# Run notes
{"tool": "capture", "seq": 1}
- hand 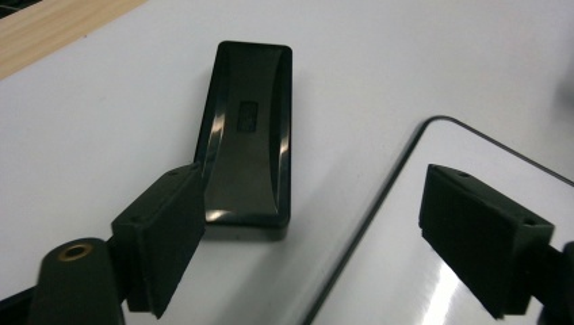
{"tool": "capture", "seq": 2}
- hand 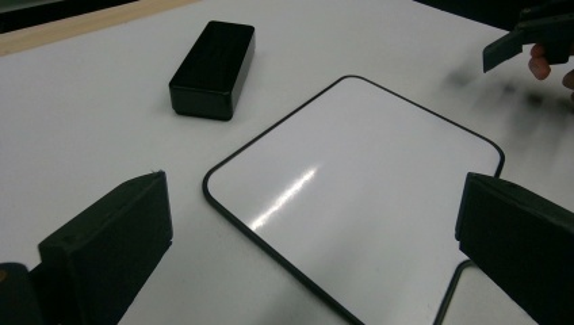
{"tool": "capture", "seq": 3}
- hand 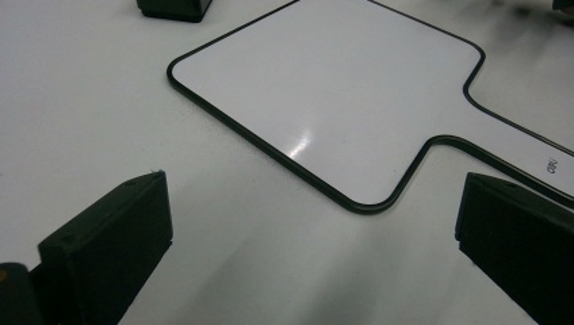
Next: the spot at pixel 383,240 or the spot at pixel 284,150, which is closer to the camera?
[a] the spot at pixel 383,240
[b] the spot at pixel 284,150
a
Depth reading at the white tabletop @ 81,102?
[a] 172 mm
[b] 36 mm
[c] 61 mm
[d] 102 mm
a
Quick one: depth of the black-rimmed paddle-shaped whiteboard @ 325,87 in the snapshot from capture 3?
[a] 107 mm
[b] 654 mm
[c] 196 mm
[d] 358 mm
c
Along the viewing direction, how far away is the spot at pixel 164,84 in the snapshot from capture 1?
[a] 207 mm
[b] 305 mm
a
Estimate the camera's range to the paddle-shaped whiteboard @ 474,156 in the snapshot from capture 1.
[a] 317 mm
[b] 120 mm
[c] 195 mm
c
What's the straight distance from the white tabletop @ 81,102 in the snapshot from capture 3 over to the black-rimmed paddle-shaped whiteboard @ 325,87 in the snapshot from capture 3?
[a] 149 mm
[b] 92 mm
a
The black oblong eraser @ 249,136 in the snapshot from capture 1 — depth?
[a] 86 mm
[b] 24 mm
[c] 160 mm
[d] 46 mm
c
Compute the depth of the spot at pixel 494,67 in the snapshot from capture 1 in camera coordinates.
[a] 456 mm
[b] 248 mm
b
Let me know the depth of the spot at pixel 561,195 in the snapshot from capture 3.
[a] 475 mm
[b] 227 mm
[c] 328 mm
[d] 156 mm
d
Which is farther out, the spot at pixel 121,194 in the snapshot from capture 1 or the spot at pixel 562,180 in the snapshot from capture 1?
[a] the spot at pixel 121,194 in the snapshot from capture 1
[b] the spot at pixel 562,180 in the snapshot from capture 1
b
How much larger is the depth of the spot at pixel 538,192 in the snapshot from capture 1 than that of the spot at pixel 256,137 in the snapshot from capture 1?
24 mm.
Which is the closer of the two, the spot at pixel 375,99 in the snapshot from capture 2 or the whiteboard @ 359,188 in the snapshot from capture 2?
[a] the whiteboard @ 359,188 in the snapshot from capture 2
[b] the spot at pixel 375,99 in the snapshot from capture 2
a
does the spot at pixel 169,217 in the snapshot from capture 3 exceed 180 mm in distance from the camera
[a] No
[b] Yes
a
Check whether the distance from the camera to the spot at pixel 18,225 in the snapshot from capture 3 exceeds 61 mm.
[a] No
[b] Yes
b
